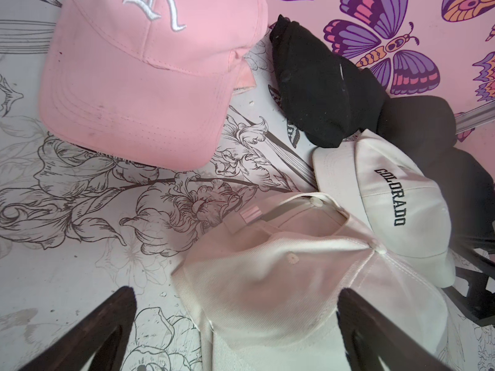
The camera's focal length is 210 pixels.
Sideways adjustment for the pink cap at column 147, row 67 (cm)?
7.2 centimetres to the left

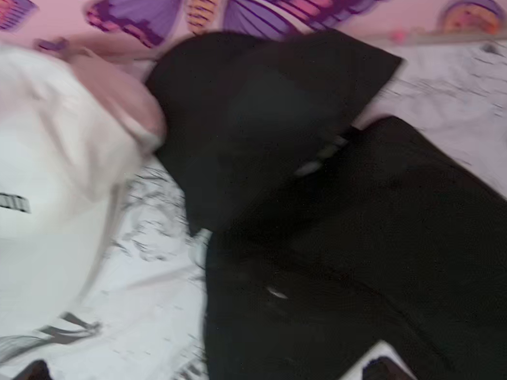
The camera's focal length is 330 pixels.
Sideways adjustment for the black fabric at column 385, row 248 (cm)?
10.6 centimetres to the right

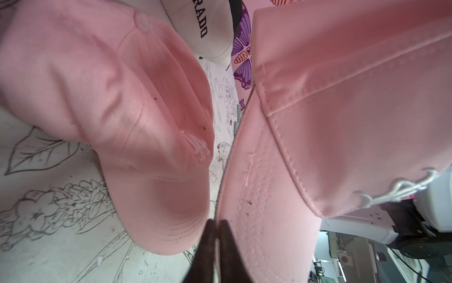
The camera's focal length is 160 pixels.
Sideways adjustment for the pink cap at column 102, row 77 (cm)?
6.2 centimetres to the left

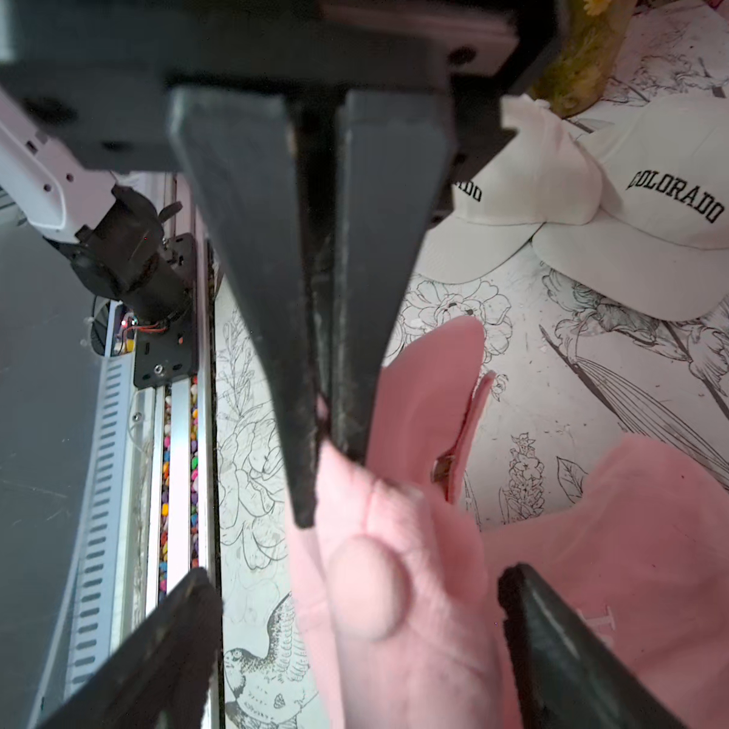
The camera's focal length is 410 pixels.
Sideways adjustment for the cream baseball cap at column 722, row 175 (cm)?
30.0 centimetres to the right

